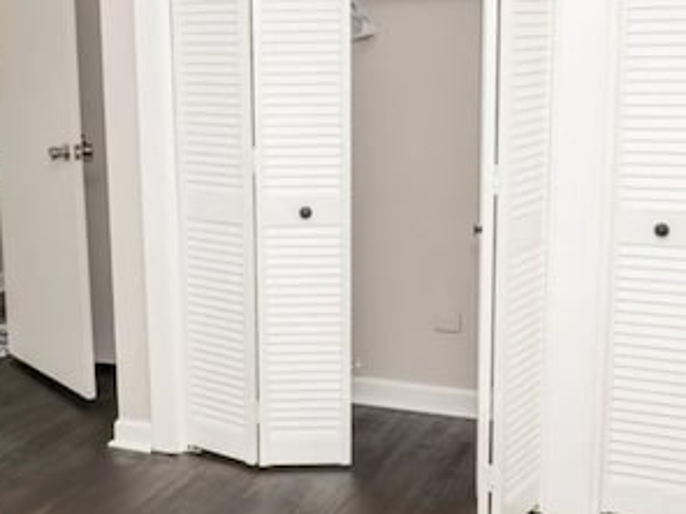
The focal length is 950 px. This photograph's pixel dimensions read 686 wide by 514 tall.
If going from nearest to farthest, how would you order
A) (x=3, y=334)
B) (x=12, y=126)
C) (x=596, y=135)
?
(x=596, y=135) → (x=12, y=126) → (x=3, y=334)

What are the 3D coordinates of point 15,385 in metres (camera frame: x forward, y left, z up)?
(4.02, 1.41, -0.56)

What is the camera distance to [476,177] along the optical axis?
11.5ft

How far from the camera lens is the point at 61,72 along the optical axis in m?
3.61

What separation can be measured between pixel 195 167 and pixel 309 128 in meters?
0.42

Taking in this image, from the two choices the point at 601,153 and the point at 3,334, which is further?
the point at 3,334

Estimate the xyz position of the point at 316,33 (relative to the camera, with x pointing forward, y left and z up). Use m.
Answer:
(2.95, 0.08, 0.70)

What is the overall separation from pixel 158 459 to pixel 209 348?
438mm

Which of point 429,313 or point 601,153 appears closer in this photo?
point 601,153

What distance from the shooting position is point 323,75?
2.99 meters

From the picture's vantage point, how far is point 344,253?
3134 mm

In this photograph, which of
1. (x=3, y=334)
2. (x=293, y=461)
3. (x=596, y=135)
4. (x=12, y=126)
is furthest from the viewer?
(x=3, y=334)

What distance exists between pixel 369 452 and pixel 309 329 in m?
0.54

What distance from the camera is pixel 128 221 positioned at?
3.27m

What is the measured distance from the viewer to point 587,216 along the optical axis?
9.11 feet

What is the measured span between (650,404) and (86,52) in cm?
258

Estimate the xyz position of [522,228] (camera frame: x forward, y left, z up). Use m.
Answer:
(2.76, -0.50, 0.08)

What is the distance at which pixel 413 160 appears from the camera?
3.57 m

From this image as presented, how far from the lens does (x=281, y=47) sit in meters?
2.96

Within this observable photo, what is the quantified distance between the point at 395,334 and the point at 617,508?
3.60 ft

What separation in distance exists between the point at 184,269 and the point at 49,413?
97 centimetres

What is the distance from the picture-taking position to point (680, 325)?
278 centimetres

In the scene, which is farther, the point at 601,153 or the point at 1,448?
the point at 1,448
